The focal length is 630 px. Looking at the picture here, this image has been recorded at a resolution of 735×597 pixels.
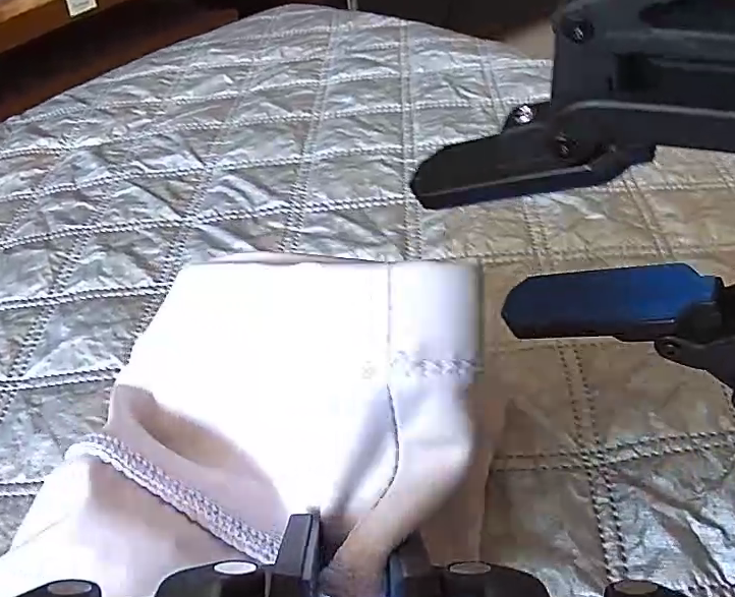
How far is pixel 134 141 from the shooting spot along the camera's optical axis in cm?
40.6

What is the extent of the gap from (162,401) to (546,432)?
11.1 centimetres

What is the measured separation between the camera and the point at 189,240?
12.35 inches

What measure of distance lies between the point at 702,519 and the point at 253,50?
440 mm

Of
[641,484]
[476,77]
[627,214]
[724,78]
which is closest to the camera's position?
[724,78]

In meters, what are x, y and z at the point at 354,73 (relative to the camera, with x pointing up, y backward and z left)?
(0.140, -0.445, 0.007)

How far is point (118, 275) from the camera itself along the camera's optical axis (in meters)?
0.299

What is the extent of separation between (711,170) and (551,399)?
171mm

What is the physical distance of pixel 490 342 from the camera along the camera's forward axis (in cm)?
24.2

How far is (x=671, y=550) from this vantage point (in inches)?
6.79

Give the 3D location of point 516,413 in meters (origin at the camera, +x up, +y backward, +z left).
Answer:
(-0.034, -0.217, -0.045)

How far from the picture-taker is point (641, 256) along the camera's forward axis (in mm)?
271

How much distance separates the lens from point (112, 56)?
91.8cm

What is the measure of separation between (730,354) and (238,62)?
411 millimetres

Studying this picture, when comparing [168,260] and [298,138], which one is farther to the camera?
[298,138]

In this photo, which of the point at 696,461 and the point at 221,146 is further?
the point at 221,146

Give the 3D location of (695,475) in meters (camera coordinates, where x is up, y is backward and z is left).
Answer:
(-0.049, -0.190, -0.093)

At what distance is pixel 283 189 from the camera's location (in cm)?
34.0

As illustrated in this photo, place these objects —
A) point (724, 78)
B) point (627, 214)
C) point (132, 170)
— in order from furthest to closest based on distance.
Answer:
point (132, 170) → point (627, 214) → point (724, 78)

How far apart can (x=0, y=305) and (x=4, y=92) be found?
27.83 inches

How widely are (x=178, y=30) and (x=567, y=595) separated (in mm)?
999

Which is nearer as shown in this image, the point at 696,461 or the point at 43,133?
the point at 696,461

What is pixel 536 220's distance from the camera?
0.976 feet
